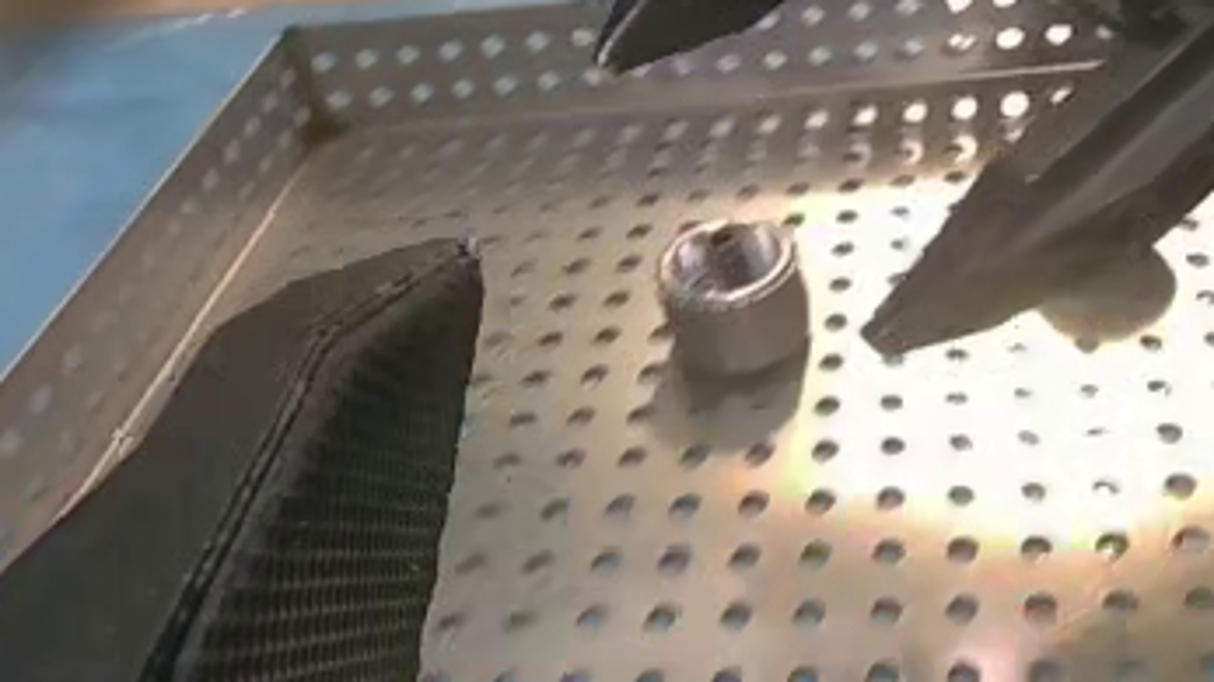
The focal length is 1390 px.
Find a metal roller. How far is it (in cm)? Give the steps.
Location: (732, 295)
Edges: (720, 221), (746, 379)
Size in the image = √((746 − 720)² + (379 − 221)²) = 160 px
True size ≈ 3.8 cm
Depth = focal length × true size / size in the image = 1390 × 3.8 / 160 = 33.0 cm
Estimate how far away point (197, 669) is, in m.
0.061
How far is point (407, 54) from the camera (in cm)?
43.3
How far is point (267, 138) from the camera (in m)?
0.418
